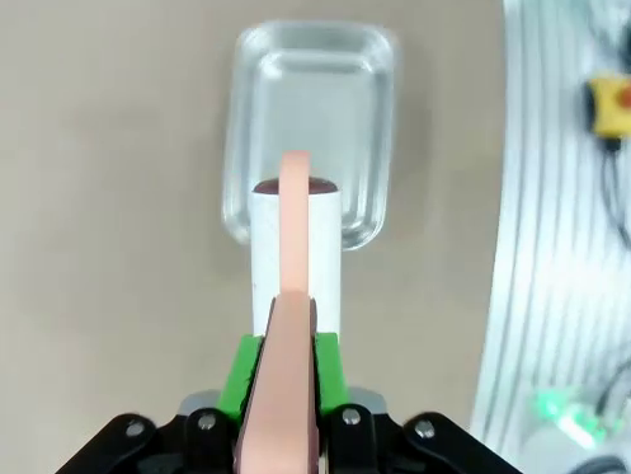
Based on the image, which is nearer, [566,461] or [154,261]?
[154,261]

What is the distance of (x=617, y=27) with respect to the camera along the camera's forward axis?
1.780 feet

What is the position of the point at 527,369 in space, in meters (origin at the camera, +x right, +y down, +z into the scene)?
(0.297, 0.182, 0.579)

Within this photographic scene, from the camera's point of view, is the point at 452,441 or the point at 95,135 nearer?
the point at 452,441

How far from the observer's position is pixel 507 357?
57.9 centimetres

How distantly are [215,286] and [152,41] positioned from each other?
0.828 feet

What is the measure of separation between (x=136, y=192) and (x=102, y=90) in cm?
11.3

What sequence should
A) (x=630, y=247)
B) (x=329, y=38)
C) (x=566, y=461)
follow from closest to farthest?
(x=329, y=38)
(x=566, y=461)
(x=630, y=247)

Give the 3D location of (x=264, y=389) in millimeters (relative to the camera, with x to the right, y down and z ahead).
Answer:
(-13, 40, 117)

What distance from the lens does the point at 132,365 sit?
0.436 meters

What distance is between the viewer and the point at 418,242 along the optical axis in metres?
0.423

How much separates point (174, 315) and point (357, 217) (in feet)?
0.655

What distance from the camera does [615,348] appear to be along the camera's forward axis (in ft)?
1.886

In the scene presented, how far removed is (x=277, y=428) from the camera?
0.104m

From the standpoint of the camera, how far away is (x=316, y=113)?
41.2 centimetres

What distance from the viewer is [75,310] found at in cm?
43.3

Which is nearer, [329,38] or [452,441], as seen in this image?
[452,441]

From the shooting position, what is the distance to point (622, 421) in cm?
51.3

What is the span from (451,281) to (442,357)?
76 millimetres

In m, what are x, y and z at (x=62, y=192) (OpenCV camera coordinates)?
(-0.259, -0.046, 0.423)

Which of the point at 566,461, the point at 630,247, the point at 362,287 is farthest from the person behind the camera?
the point at 630,247

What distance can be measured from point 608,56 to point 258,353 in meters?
0.679
